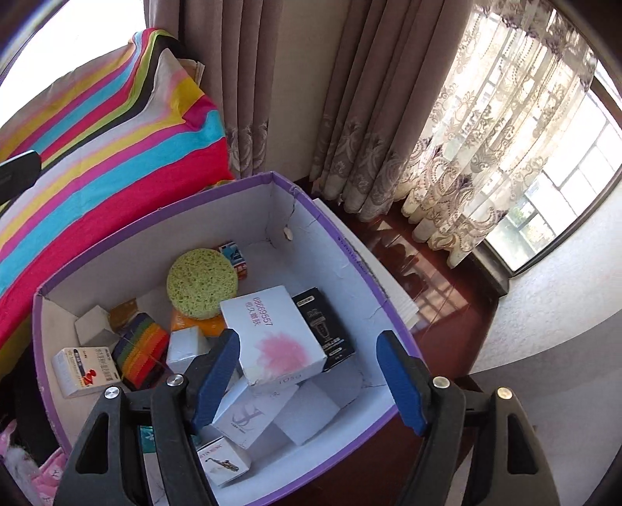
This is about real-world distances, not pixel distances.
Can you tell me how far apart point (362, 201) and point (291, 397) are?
866 millimetres

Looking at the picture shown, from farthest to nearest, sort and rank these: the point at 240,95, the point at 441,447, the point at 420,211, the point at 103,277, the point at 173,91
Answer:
1. the point at 420,211
2. the point at 240,95
3. the point at 173,91
4. the point at 103,277
5. the point at 441,447

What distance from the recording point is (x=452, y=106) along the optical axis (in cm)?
57.4

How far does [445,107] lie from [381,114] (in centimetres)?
25.9

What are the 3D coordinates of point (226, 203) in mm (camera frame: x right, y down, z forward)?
(-85, -65, 231)

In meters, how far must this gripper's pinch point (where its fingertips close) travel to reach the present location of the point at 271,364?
0.075

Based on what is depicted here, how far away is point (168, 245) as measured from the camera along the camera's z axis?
22.7 centimetres

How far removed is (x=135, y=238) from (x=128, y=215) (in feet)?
0.106

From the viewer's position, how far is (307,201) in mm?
234

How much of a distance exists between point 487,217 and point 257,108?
0.847m

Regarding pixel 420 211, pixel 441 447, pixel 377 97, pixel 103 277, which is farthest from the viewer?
pixel 420 211

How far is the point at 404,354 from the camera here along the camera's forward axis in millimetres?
87

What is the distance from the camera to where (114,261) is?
0.189 meters

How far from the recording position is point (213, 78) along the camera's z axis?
33.4 centimetres

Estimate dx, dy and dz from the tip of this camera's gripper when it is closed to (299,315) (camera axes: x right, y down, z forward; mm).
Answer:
(-10, 8, 89)

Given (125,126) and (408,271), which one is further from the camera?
(408,271)

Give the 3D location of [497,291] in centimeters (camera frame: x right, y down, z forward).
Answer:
(97.3, 12.7, 94.4)

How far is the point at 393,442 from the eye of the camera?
0.652 meters

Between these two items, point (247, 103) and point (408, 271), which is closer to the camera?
point (247, 103)

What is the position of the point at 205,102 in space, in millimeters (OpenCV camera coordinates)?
(-161, -254, 280)

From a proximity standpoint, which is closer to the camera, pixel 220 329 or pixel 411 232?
pixel 220 329

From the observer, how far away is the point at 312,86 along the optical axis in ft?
2.046

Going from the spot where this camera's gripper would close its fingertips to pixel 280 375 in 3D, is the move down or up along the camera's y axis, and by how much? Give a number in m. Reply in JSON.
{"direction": "down", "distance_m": 0.051}

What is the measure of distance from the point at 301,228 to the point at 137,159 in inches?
9.33

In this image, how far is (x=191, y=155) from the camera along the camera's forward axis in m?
0.243

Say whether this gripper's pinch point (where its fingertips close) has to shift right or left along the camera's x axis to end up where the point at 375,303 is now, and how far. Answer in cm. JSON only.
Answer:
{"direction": "right", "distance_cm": 5.9}

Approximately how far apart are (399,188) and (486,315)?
0.792 m
